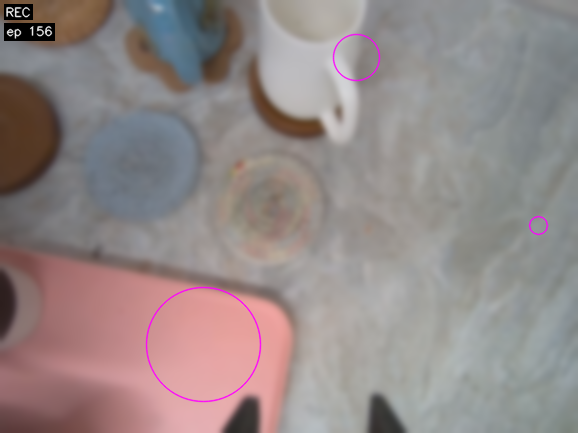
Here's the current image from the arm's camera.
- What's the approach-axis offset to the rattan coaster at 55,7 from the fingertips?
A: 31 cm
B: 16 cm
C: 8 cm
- A
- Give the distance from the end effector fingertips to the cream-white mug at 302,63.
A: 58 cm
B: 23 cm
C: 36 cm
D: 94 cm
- B
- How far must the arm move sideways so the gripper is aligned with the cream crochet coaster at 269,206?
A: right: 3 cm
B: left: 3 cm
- B
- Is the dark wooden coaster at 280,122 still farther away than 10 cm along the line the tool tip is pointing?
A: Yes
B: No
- A
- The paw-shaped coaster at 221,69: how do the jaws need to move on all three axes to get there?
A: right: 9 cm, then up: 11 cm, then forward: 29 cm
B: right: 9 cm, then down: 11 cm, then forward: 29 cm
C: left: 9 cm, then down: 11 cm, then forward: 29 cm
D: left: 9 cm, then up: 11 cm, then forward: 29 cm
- D
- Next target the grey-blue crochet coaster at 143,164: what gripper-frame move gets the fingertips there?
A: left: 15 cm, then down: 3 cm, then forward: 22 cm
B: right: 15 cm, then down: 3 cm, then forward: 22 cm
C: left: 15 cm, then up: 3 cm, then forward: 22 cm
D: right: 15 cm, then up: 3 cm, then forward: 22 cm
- C
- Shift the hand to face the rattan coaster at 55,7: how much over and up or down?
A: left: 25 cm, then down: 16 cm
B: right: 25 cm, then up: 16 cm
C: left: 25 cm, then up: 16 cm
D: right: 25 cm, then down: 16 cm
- C
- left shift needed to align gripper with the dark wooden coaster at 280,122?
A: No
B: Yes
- B
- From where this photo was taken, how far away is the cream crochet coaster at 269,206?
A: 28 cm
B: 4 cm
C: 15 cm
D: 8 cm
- A
